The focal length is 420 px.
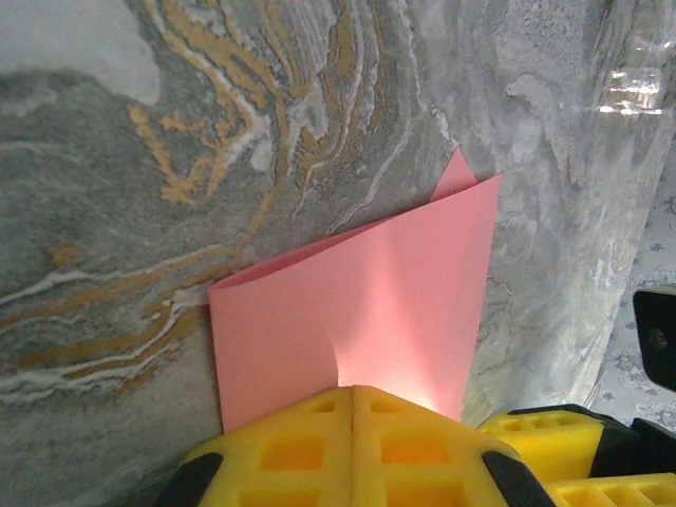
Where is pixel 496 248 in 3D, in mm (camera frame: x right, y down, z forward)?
(53, -2, 142)

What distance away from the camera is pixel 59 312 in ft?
0.150

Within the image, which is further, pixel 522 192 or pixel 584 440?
pixel 584 440

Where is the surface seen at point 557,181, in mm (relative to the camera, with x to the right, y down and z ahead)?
(90, -31, 173)

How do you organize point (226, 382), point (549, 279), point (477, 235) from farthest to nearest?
point (549, 279) → point (477, 235) → point (226, 382)

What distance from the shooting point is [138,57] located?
0.148 ft

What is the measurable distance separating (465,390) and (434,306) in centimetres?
5.8

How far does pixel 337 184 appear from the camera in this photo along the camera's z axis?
7.4 centimetres

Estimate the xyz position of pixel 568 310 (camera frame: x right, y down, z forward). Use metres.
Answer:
(0.148, 0.037, 0.270)

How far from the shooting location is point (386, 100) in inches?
3.06

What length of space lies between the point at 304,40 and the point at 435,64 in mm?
37

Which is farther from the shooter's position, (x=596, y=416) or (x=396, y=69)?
(x=596, y=416)

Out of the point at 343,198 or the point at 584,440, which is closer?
the point at 343,198

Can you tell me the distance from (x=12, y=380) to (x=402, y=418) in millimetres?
57

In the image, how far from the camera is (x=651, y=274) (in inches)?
22.24

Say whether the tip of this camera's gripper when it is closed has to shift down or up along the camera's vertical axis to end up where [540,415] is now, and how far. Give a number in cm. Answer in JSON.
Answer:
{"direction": "down", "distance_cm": 3.9}

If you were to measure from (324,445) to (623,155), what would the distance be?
295mm

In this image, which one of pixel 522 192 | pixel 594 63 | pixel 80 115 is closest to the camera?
pixel 80 115

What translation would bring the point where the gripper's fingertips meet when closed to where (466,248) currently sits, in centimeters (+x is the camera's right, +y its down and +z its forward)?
(3.5, -3.7, 2.9)

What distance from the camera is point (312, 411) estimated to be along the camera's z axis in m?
0.078

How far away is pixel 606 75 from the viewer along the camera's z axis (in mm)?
189

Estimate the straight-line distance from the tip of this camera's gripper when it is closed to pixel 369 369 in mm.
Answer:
11

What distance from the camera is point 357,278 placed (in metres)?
0.085

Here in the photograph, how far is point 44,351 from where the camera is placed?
0.046 meters

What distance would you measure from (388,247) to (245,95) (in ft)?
0.152

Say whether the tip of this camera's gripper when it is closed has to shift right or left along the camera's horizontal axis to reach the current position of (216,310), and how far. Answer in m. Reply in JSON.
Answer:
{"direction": "left", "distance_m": 0.020}

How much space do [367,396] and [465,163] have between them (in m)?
0.064
